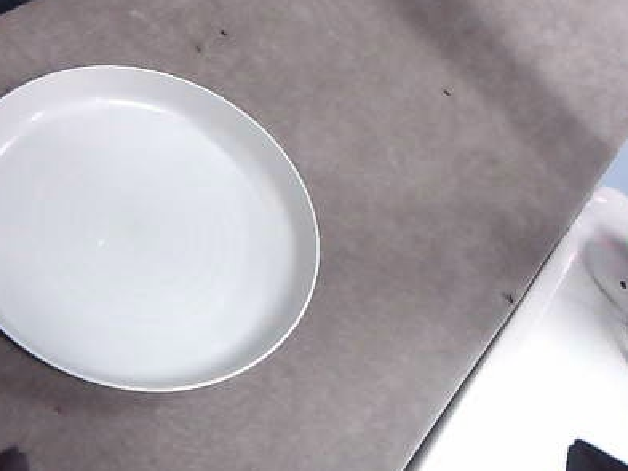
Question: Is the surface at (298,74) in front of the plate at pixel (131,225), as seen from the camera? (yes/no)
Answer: No

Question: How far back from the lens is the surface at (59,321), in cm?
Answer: Maybe 34 centimetres.

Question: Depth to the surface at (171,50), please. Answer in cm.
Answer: About 45 centimetres from the camera.

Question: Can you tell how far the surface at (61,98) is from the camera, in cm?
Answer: The camera is 39 centimetres from the surface at (61,98).

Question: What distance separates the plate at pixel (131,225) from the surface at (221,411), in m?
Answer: ~0.11 metres

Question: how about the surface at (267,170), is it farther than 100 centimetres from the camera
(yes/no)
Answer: No

